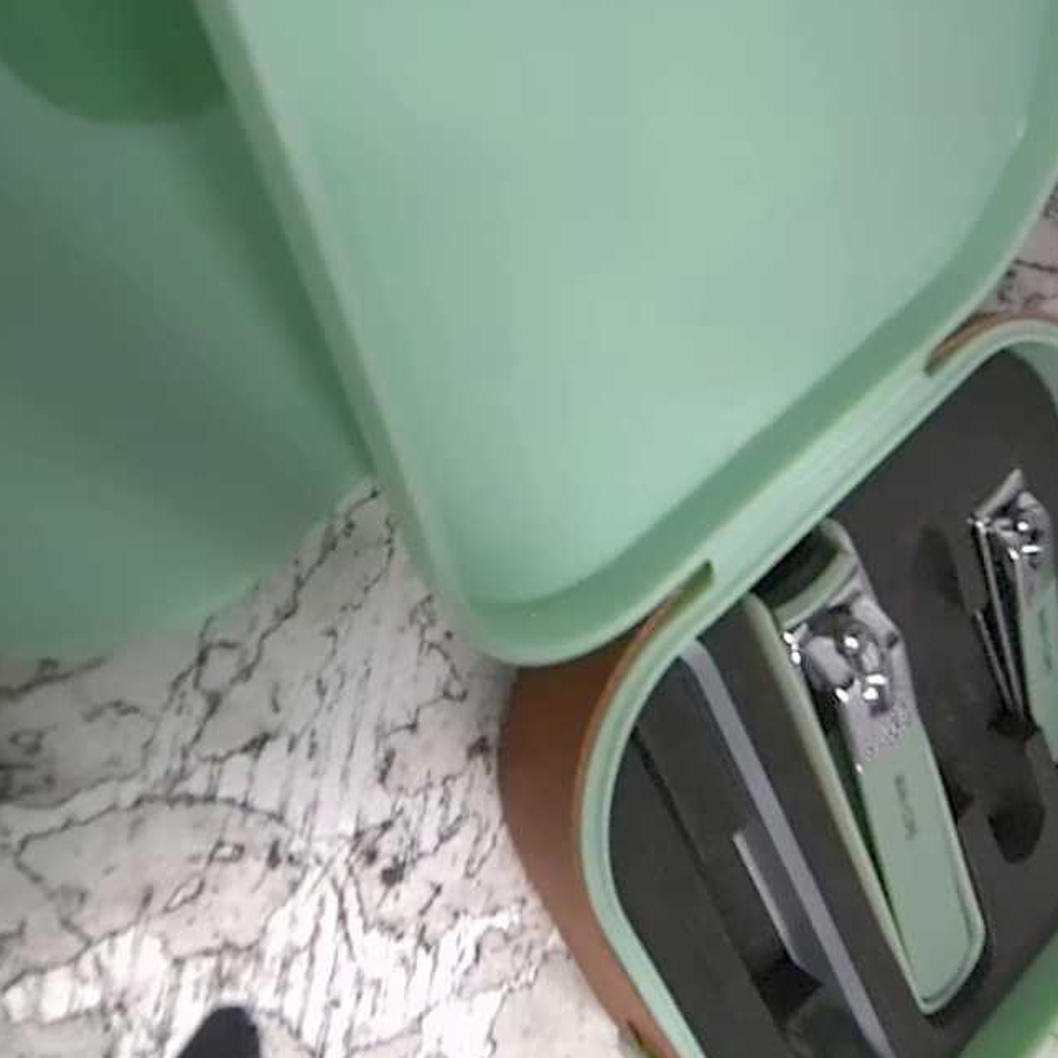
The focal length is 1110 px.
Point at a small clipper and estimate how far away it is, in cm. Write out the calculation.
Location: (1014, 524)
Edge pixels: (1004, 483), (1035, 734)
Size in pixels = √((1035 − 1004)² + (734 − 483)²) = 253 px
Real size ≈ 3.9 cm
Distance = focal length × real size ÷ size in pixels = 1110 × 3.9 ÷ 253 = 17.1 cm
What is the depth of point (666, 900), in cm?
13.9
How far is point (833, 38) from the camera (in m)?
0.107
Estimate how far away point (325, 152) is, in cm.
7.4
